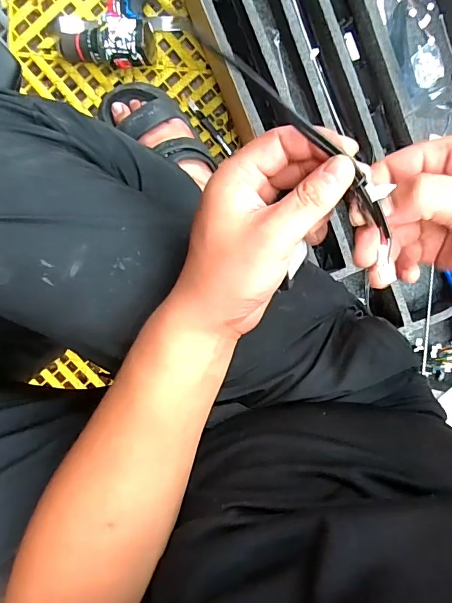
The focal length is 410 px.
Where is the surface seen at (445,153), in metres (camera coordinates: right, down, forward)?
(0.126, -0.085, 0.238)

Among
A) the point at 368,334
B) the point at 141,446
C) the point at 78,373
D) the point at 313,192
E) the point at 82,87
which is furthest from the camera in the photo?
the point at 82,87

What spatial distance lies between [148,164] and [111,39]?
35.9 centimetres

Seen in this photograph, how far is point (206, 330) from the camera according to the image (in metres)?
0.254

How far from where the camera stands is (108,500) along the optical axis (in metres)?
0.252

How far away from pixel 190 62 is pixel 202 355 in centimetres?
63.9

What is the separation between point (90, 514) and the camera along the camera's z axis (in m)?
0.250

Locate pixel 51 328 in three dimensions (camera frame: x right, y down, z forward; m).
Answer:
(-0.125, 0.020, 0.298)

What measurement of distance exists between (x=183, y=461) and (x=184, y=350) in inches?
3.32

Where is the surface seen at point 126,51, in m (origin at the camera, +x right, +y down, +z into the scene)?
(-0.154, -0.387, 0.642)

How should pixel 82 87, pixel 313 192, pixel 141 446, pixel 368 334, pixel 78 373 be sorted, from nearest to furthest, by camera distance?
pixel 313 192
pixel 141 446
pixel 368 334
pixel 78 373
pixel 82 87

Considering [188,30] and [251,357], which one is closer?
[251,357]

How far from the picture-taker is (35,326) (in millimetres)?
302

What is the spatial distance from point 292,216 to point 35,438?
12.03 inches

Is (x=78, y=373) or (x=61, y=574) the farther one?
(x=78, y=373)

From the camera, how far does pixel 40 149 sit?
281mm

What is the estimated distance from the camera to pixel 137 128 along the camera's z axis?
66.2 centimetres

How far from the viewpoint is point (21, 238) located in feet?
0.845

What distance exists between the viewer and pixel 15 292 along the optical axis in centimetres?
27.0

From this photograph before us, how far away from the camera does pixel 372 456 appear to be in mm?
283

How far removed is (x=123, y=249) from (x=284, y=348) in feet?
0.489

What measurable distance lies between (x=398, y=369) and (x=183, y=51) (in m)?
0.652

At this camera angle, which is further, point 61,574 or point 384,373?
point 384,373
